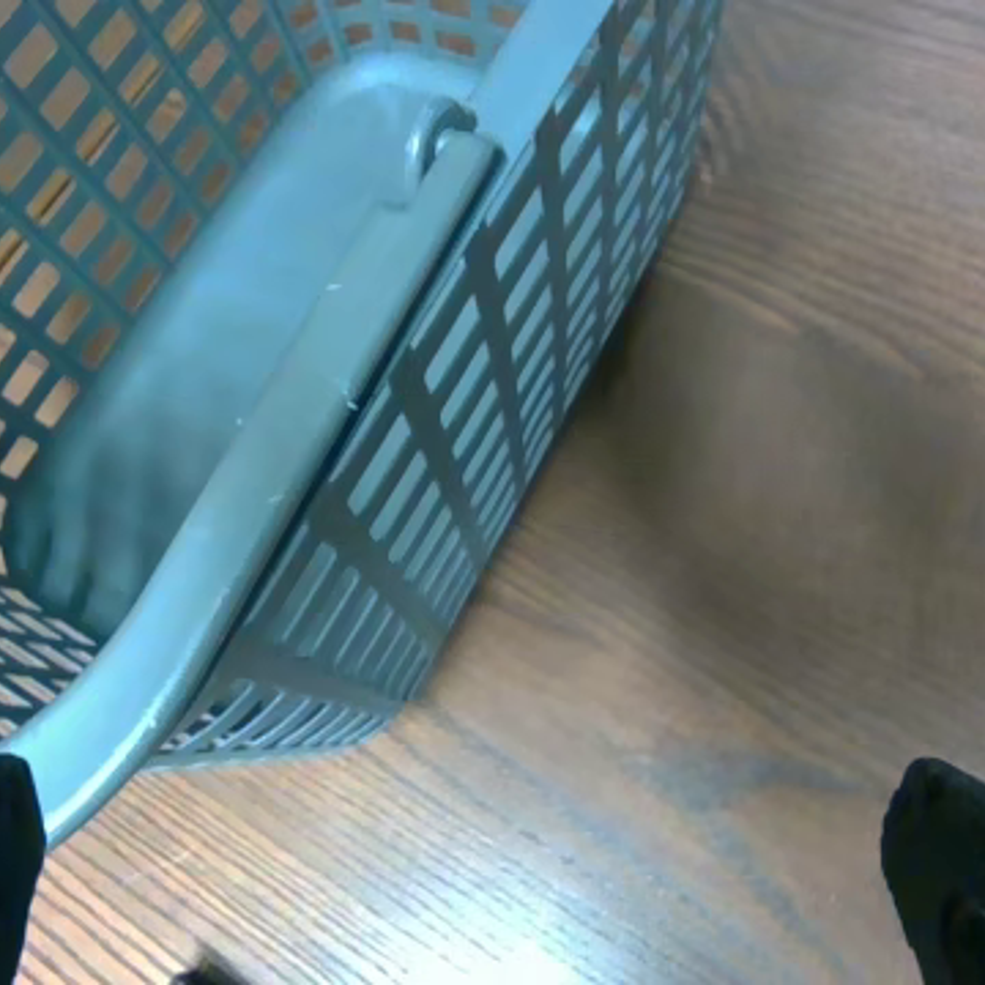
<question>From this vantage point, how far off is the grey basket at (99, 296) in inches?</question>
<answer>17 inches</answer>
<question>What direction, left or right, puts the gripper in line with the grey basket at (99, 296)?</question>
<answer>left</answer>
